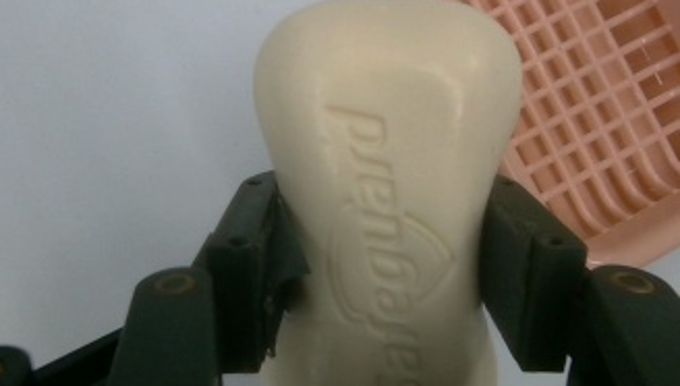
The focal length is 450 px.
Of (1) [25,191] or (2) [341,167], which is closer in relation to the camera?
(2) [341,167]

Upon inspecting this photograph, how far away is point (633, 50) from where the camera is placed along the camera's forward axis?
0.143 metres

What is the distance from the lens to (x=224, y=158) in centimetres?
15.1

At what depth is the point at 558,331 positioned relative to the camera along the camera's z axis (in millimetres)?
74

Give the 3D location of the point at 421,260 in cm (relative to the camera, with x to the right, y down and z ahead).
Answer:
(1.5, 1.2, 8.1)

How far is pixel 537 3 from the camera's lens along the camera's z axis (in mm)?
140

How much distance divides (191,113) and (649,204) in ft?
0.488

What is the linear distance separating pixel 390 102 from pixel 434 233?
0.024 m

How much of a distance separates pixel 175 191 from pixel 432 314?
101 mm

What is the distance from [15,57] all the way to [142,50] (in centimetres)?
4.1

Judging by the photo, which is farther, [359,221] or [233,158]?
[233,158]

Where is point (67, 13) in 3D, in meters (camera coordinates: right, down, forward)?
(-0.091, -0.060, 0.146)

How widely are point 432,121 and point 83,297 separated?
13.1 cm

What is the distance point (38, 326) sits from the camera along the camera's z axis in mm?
146

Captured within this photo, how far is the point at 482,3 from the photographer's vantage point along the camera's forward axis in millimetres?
142

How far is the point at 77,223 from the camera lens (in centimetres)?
14.7

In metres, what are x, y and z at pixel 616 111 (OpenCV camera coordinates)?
(0.088, -0.026, 0.142)

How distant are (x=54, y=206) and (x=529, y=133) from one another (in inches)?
6.08

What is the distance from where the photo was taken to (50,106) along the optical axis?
146mm

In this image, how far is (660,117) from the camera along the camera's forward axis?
0.471 feet

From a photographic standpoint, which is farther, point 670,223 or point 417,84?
point 670,223
